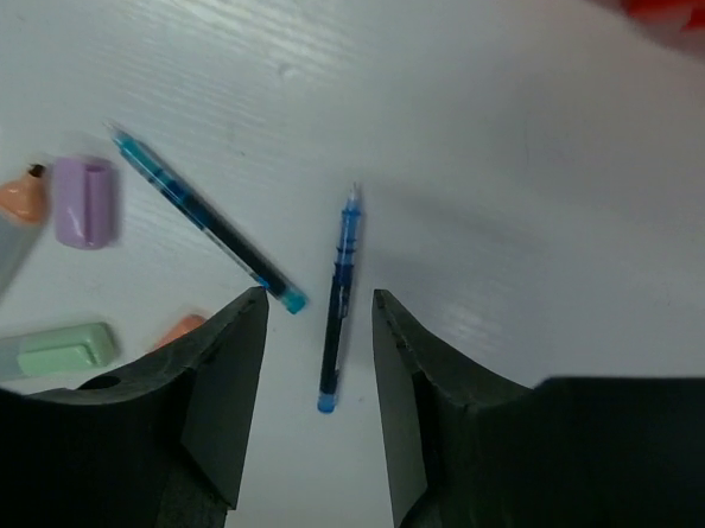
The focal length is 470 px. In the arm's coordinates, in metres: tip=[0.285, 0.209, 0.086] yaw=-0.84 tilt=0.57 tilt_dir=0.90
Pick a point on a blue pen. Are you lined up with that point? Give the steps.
Blue pen: at (353, 212)
Spot straight below the gripper: (339, 237)
Error right in the image: about 0.005 m
Error up in the image: about 0.012 m
Image right, in the arm's axes = (cos(yaw), sin(yaw)) = (cos(-0.84), sin(-0.84)) = (0.667, -0.745)
Image up, in the arm's axes = (-sin(yaw), cos(yaw)) = (0.745, 0.667)
Move = error right * image right + error up * image up = 0.005 * (0.667, -0.745) + 0.012 * (0.745, 0.667) = (0.012, 0.004) m
Goal = tip + move = (0.285, 0.209) + (0.012, 0.004) = (0.297, 0.213) m
Length of the move = sqrt(0.012^2 + 0.004^2) = 0.013 m
Lined up (within 0.02 m)? 0.013 < 0.02, so yes
